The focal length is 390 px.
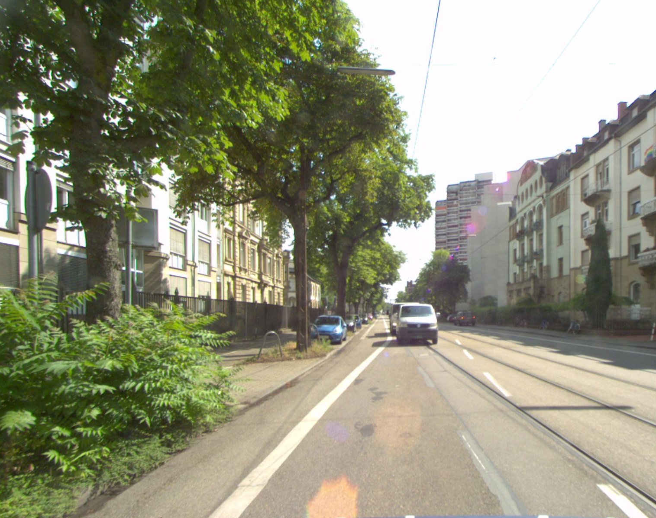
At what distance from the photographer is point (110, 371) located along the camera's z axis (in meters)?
4.34

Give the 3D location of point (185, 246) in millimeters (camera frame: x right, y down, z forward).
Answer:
(-8849, -591, 28748)

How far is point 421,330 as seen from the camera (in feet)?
58.1

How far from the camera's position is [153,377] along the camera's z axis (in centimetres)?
438

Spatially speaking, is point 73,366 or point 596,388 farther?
point 596,388

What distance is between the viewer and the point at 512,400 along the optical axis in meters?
6.33

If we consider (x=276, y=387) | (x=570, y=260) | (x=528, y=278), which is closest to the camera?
(x=276, y=387)

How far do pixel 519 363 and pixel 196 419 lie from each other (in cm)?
977

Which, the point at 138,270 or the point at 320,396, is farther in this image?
the point at 138,270

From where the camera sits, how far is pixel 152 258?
7278mm

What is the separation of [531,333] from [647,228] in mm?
11249

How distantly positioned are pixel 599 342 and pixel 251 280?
31.2 m

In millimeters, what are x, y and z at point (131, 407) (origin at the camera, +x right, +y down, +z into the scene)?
(-1848, 1465, 4144)

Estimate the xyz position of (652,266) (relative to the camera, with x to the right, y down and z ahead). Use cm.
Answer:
(2196, 24, 2308)

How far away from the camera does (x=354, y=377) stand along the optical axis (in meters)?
10.00

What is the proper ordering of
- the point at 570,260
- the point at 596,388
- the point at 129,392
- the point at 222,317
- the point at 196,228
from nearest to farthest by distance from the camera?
the point at 129,392 < the point at 596,388 < the point at 222,317 < the point at 196,228 < the point at 570,260

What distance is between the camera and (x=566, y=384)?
748 centimetres

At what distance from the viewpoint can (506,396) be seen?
667cm

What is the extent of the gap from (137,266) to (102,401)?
899 inches

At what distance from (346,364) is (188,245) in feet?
62.4

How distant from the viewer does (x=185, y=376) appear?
531cm

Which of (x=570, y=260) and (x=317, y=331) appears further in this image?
(x=570, y=260)

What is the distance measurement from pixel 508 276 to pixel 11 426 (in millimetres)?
65901
